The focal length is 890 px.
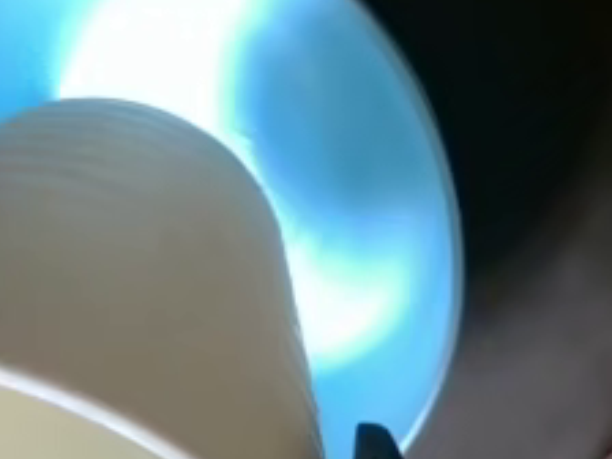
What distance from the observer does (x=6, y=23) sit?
0.535 ft

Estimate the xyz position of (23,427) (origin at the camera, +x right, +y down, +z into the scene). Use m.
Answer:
(-0.039, 0.027, 0.123)

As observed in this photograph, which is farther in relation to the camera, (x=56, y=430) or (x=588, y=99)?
(x=588, y=99)

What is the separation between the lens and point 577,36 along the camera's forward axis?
16.1 cm

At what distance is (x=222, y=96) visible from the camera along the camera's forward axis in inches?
6.83

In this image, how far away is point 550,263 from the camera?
0.18 meters

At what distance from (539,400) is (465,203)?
44mm

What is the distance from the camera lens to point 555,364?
7.15 inches

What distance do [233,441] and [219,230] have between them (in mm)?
42

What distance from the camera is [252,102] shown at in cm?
17.3

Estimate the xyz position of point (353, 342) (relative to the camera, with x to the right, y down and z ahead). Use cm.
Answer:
(0.9, 2.2, 17.6)

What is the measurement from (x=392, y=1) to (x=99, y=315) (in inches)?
4.33

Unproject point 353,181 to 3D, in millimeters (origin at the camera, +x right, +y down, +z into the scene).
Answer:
(9, -9, 170)

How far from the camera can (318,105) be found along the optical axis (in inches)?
6.59

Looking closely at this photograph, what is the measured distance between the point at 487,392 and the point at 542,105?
0.203 feet

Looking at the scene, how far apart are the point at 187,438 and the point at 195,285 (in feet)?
0.08

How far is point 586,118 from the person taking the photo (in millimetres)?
165

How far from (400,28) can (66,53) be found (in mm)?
65

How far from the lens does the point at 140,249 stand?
94mm
